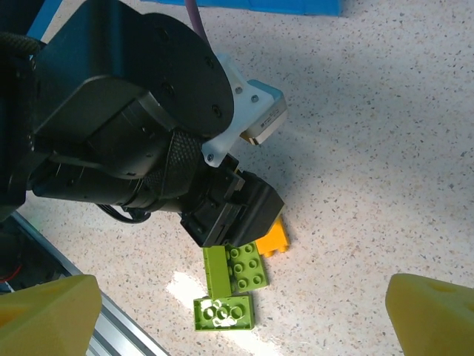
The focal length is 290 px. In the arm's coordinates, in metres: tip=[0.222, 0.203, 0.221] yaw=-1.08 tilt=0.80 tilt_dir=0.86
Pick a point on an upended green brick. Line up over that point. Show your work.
Upended green brick: at (219, 288)
Where the gripper would land: (317, 270)
Error right in the image ≈ -0.092 m
Error up in the image ≈ -0.015 m
Image right, in the arm's axes = (cos(yaw), sin(yaw)) = (cos(-1.08), sin(-1.08)) = (0.471, -0.882)
Image up, in the arm's axes = (-sin(yaw), cos(yaw)) = (0.882, 0.471)
Move = error right × image right + error up × image up = -0.092 × (0.471, -0.882) + (-0.015) × (0.882, 0.471) = (-0.057, 0.074) m
Goal = tip + move = (0.222, 0.203) + (-0.057, 0.074) = (0.165, 0.277) m
Distance to move = √((-0.057)² + 0.074²) = 0.093 m
Lined up before the move (within 0.02 m)? 0.093 ≥ 0.02, so no
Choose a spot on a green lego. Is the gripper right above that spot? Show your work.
Green lego: at (231, 313)
Where the gripper would land: (317, 270)
Error right in the image ≈ -0.087 m
Error up in the image ≈ -0.041 m
Image right, in the arm's axes = (cos(yaw), sin(yaw)) = (cos(-1.08), sin(-1.08)) = (0.471, -0.882)
Image up, in the arm's axes = (-sin(yaw), cos(yaw)) = (0.882, 0.471)
Move = error right × image right + error up × image up = -0.087 × (0.471, -0.882) + (-0.041) × (0.882, 0.471) = (-0.077, 0.057) m
Goal = tip + move = (0.222, 0.203) + (-0.077, 0.057) = (0.145, 0.260) m
Distance to move = √((-0.077)² + 0.057²) = 0.096 m
Lined up (within 0.02 m)? 0.096 ≥ 0.02, so no
